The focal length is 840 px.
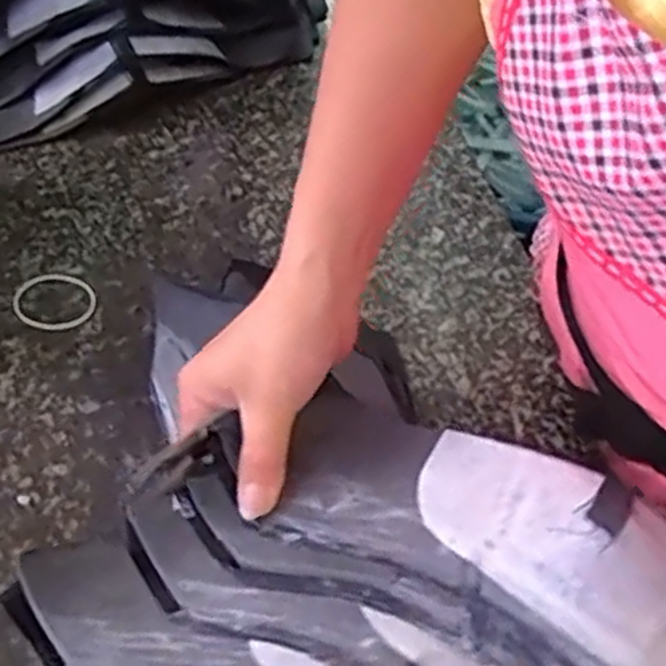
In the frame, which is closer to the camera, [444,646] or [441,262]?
[444,646]

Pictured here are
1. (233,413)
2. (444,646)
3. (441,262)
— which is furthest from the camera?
(441,262)

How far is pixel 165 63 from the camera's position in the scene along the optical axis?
1.928 ft

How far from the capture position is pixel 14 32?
566mm

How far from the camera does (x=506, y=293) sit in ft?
1.748

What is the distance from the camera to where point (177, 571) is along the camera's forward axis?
350 millimetres

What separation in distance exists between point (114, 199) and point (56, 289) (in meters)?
0.081

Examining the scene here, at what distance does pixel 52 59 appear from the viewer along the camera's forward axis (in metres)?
0.579

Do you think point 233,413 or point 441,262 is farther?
point 441,262

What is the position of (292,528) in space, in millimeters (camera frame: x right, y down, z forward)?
(-17, 80, 358)

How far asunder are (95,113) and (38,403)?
0.226 meters

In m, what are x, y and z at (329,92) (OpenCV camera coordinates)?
(-0.002, -0.108, 0.367)

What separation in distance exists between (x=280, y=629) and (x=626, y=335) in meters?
0.167

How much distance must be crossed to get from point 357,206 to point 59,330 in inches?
9.35

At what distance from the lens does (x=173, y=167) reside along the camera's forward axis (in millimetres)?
587

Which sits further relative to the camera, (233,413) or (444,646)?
(233,413)

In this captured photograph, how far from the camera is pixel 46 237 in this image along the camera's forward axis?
0.547 m

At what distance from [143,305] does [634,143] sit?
0.358m

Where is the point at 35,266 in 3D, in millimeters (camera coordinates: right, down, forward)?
(-194, -44, 535)

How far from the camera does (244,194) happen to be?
22.67 inches

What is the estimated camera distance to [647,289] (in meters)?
0.271

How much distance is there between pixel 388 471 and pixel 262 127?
0.328m

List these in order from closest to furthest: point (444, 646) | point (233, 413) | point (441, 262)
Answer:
point (444, 646) < point (233, 413) < point (441, 262)
